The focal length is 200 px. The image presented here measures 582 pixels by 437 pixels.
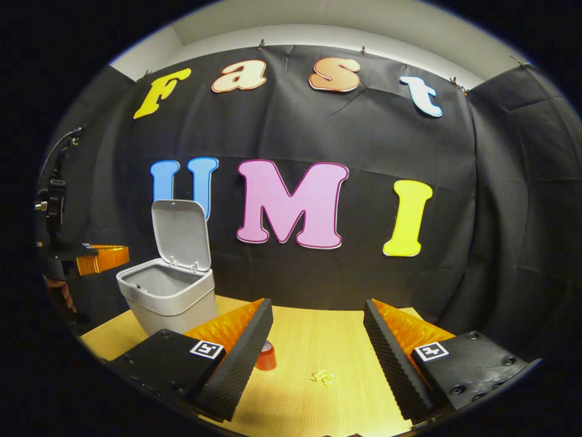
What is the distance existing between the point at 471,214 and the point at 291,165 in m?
0.755

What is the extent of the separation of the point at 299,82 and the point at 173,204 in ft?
2.102

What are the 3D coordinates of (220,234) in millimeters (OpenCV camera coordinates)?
(-249, 61, 645)

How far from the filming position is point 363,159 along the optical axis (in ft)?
1.832

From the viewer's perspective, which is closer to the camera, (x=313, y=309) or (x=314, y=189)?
(x=314, y=189)

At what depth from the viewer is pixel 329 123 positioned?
0.563 m

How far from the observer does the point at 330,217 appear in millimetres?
588

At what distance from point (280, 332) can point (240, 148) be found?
2.289 ft

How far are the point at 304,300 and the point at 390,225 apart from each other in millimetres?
442

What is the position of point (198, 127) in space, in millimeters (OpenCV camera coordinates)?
(-366, -393, 603)

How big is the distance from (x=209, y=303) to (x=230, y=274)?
0.973 feet

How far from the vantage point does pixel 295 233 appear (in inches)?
24.11

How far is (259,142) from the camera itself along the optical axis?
58.3 cm

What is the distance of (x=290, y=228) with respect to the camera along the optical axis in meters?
0.609

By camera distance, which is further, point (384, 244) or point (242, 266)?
point (242, 266)

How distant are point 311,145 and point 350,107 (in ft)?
0.751

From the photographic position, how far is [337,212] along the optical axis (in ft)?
1.919

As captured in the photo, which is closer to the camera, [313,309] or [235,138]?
[235,138]

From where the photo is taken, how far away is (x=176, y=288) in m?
0.456

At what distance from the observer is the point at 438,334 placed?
0.207 feet

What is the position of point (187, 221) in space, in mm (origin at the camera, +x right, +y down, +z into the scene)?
(-244, 7, 409)
